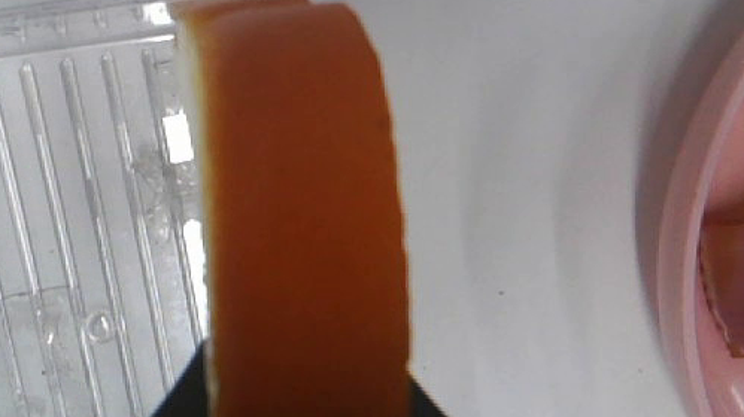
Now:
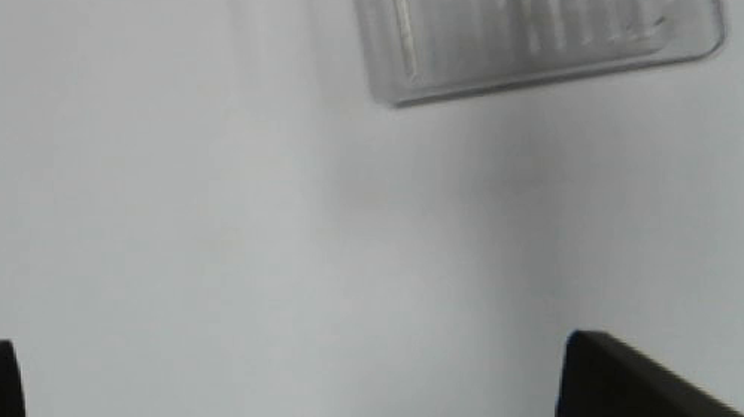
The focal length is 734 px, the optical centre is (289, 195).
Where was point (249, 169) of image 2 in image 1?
out of view
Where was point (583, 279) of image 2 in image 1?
out of view
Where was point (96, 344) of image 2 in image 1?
out of view
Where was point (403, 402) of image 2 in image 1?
out of view
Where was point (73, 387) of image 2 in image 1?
out of view
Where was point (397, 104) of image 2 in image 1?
out of view
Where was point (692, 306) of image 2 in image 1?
out of view
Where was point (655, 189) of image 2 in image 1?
out of view
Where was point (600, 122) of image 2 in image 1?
out of view
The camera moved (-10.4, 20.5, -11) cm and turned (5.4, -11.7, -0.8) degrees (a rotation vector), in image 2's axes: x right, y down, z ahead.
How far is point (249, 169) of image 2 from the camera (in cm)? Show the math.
Match in image 1: out of view, so can't triangulate
Depth by eye ≈ 36.2 cm
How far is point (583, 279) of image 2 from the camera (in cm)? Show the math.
Match in image 1: out of view, so can't triangulate
Depth by eye ≈ 33.5 cm
